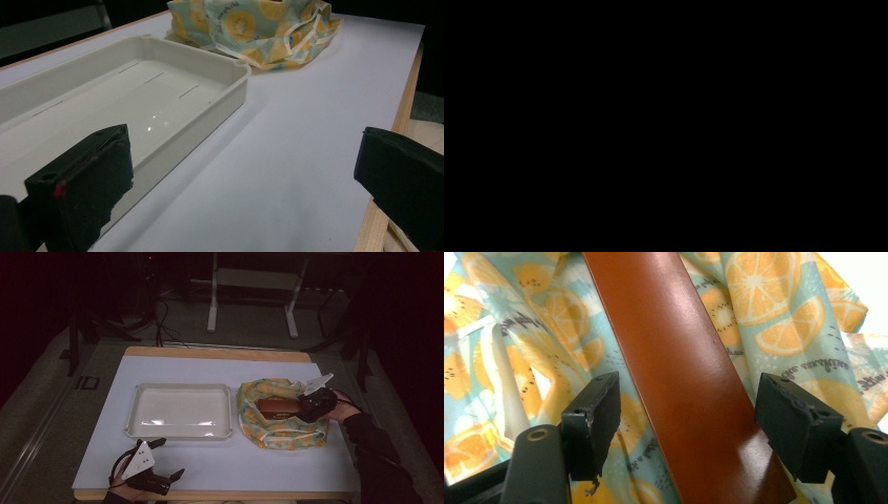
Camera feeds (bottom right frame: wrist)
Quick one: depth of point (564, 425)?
About 6.4 cm.
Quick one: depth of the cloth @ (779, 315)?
About 11.5 cm.
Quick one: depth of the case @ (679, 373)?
About 10.3 cm.
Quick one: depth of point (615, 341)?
About 16.6 cm.
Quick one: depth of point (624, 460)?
About 14.5 cm.
